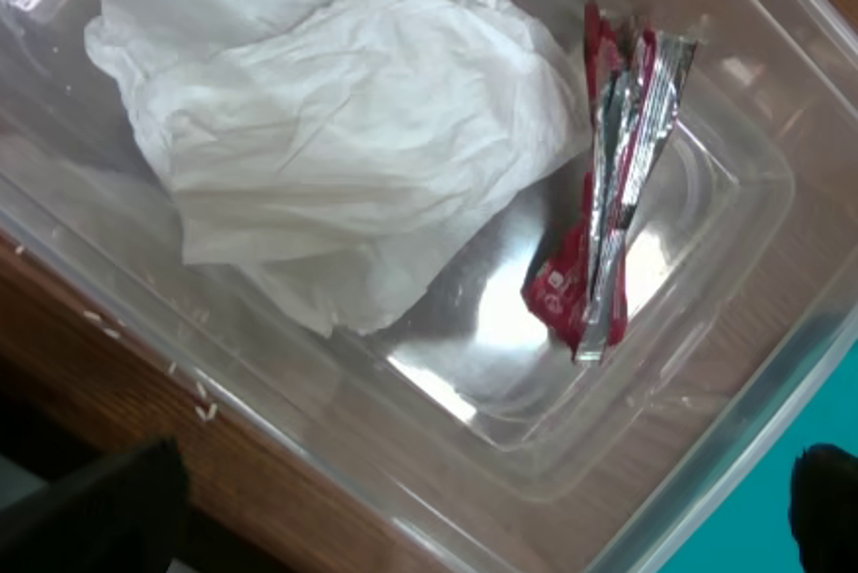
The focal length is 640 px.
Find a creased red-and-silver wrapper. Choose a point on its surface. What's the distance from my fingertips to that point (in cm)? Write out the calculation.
Where the fingertips would meet: pixel (487, 469), depth ≈ 9.5 cm
Creased red-and-silver wrapper: pixel (640, 57), depth ≈ 19.3 cm
Ahead = object depth - fingertip depth = 19.3 - 9.5 = 9.8 cm
Right of the fingertips ≈ 4.5 cm
Down from the fingertips ≈ -9.1 cm
Total distance = √(ahead² + right² + down²) = √(9.8² + 4.5² + (-9.1)²) = 14.1 cm
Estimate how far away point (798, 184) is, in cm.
28.7
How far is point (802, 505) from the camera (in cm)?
9.3
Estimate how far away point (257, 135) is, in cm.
22.0
